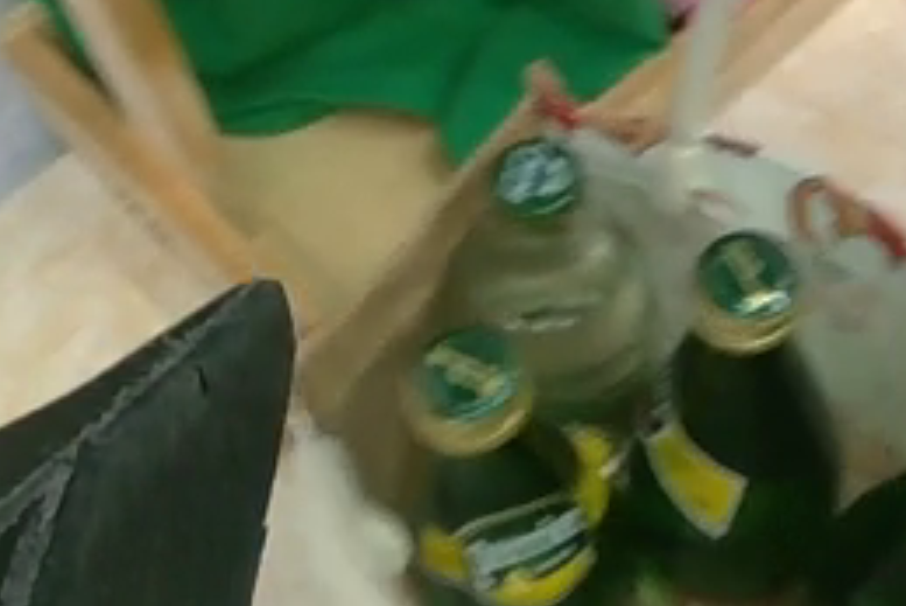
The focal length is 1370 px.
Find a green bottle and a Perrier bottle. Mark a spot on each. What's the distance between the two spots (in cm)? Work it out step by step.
Green bottle: pixel (739, 450), depth ≈ 37.5 cm
Perrier bottle: pixel (522, 583), depth ≈ 36.3 cm
Difference across the image ≈ 6.7 cm
Depth difference = 37.5 - 36.3 = 1.2 cm
Distance = √(difference across the image² + depth difference²) = √(6.7² + 1.2²) = 6.8 cm
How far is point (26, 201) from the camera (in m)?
0.584
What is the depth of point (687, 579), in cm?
42.1
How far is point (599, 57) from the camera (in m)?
0.553
